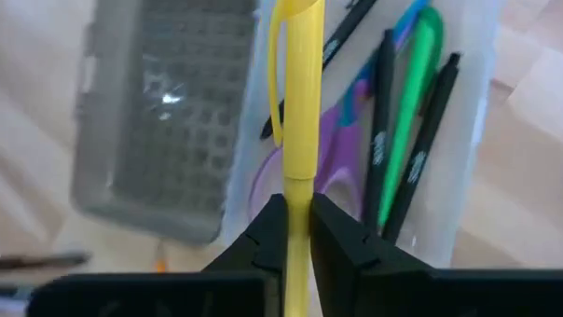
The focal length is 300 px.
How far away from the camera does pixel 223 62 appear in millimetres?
233

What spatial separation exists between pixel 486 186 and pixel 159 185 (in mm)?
235

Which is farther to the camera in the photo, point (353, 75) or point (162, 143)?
point (162, 143)

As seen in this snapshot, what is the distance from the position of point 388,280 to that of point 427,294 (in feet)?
0.040

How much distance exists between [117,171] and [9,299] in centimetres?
18.1

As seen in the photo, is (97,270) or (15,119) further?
(15,119)

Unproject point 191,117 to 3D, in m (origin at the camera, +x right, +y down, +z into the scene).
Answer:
(-0.072, -0.033, 0.240)

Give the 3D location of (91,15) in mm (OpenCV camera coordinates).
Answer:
(-174, -131, 272)

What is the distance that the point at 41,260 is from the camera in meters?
0.286

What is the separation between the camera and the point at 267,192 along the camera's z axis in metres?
0.218

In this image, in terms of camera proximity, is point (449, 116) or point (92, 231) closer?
point (449, 116)

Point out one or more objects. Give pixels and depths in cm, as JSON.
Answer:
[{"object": "green pen", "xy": [409, 96], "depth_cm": 18.9}, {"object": "yellow pen", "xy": [300, 104], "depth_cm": 9.1}]

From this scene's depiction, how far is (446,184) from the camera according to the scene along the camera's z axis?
191 millimetres

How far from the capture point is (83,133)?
0.240m

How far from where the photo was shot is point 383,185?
7.60 inches

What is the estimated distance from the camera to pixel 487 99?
0.190 metres

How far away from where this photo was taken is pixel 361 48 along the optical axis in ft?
0.675

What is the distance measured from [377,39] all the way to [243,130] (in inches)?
4.40
